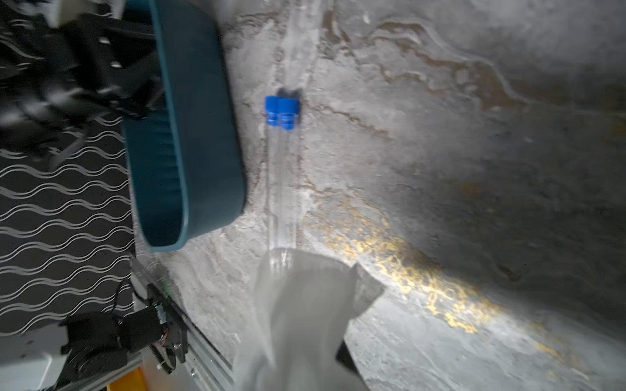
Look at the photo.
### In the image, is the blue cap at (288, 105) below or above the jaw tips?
Above.

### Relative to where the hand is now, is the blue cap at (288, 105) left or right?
Left.

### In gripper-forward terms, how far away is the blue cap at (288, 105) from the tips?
4.3 in.

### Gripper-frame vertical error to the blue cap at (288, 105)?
Up: 2.7 in.

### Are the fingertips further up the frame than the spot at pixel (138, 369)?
Yes.

